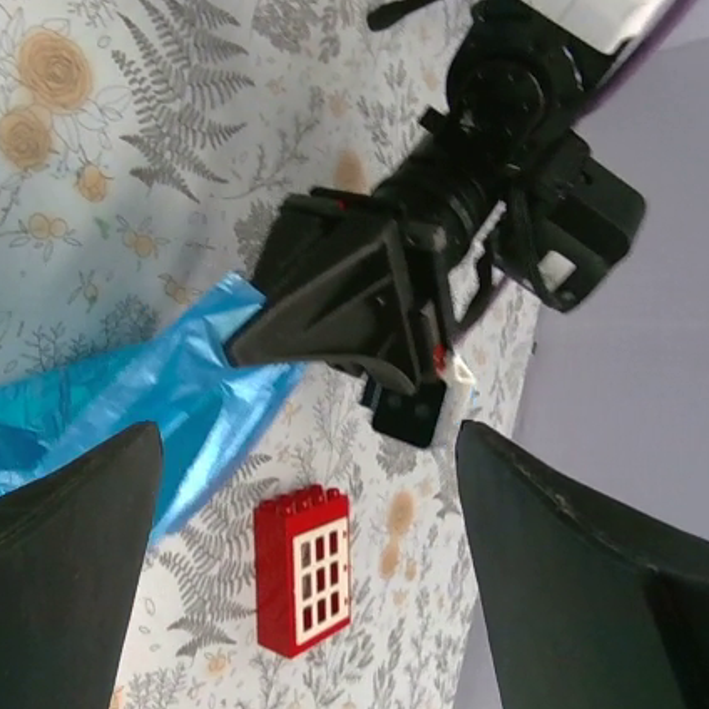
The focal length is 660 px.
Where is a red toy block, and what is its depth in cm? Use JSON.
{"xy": [300, 527], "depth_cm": 43.2}
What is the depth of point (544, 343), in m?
0.772
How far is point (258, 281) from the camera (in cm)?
27.0
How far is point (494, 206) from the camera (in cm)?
32.7
